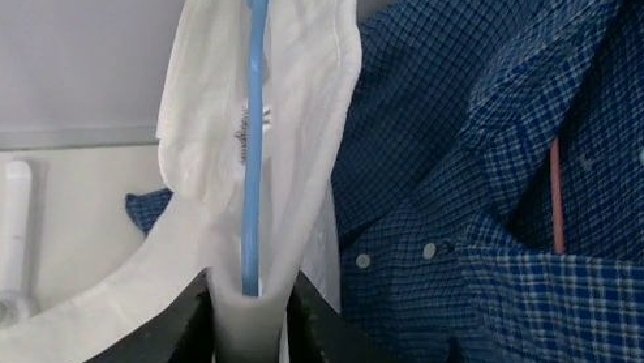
Prompt: Report the distance the blue checked shirt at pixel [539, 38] lies ahead of the fingertips along the gripper's heading.
Response: 13.7 cm

Prompt: Tell me whether the blue checked shirt is left or right of the end effector.
Response: right

